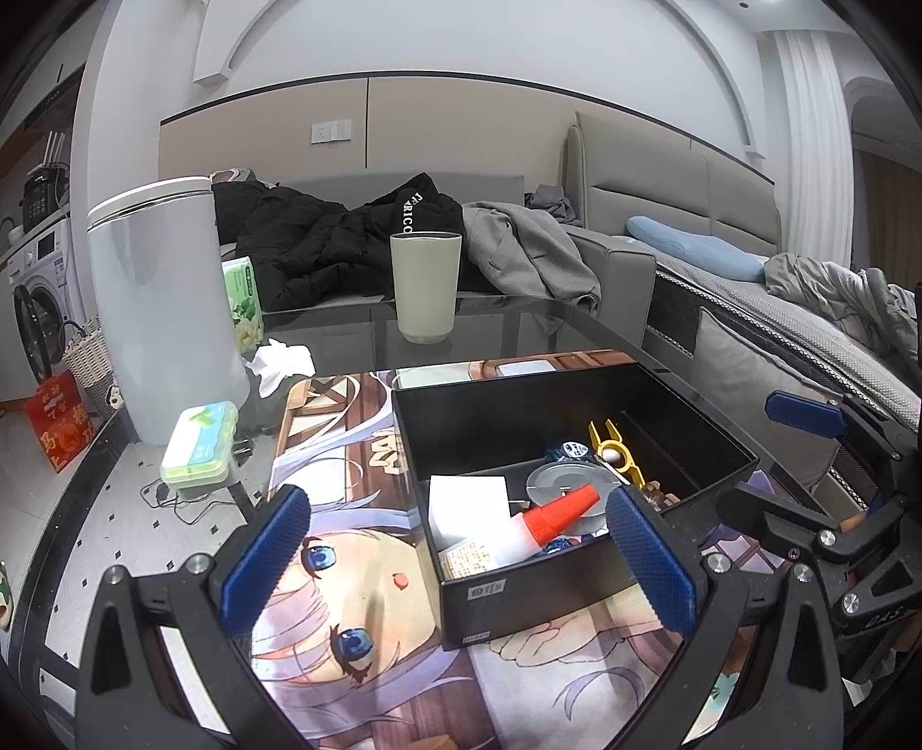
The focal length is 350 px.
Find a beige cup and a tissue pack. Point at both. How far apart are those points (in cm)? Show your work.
Beige cup: pixel (427, 259), depth ≈ 37.5 cm
Tissue pack: pixel (238, 272), depth ≈ 34.9 cm
Difference across the image ≈ 22.9 cm
Depth difference = 37.5 - 34.9 = 2.6 cm
Distance = sqrt(difference across the image^2 + depth difference^2) = sqrt(22.9^2 + 2.6^2) = 23.0 cm
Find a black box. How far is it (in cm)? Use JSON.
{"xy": [497, 426], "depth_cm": 21.9}
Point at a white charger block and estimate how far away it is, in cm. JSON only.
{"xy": [465, 506], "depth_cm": 17.6}
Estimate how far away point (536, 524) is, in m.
0.148
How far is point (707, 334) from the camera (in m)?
0.661
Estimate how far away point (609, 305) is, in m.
0.908
